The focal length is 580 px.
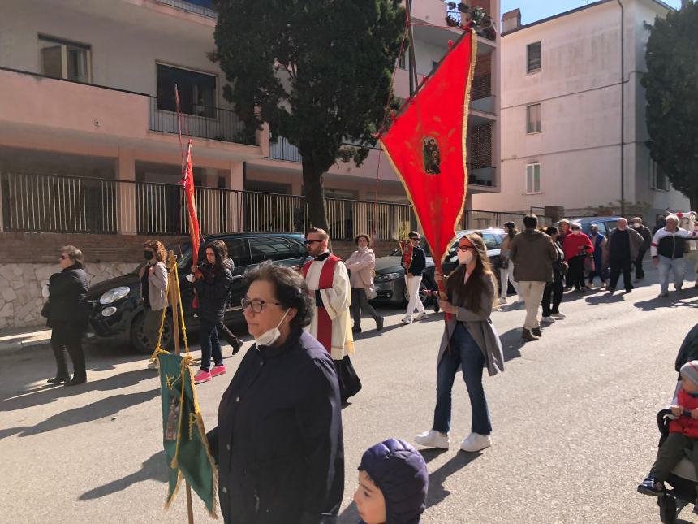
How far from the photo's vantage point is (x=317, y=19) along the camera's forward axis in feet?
44.2

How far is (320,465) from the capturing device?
6.86 feet

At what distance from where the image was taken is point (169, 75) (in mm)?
16250

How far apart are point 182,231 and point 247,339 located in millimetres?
5316

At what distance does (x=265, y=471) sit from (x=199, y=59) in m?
16.4

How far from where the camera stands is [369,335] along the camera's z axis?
9539 millimetres

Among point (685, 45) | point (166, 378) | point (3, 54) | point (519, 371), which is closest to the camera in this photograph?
point (166, 378)

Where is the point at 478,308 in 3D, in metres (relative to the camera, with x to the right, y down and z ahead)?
(0.99, 0.35, 4.45)

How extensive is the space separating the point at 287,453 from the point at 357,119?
12956 millimetres

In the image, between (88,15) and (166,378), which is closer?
(166,378)

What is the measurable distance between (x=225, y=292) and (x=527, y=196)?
2771cm

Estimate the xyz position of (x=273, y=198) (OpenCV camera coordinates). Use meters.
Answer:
(-2.09, -1.76, 16.19)

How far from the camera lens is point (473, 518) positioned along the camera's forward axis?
3477mm

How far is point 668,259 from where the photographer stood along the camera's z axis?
41.1 ft

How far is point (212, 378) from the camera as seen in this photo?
6922mm

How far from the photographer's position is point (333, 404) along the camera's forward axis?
218 centimetres

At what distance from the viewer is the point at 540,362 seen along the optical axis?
7.14 metres

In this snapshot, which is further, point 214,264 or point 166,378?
point 214,264

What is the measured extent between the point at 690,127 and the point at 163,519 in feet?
98.1

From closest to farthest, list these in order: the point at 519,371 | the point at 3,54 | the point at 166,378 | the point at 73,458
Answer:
the point at 166,378
the point at 73,458
the point at 519,371
the point at 3,54

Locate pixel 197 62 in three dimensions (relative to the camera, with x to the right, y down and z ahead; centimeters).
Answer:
(-431, -569, 1658)

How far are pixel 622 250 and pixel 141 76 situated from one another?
12859 millimetres

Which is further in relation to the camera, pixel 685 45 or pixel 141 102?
pixel 685 45
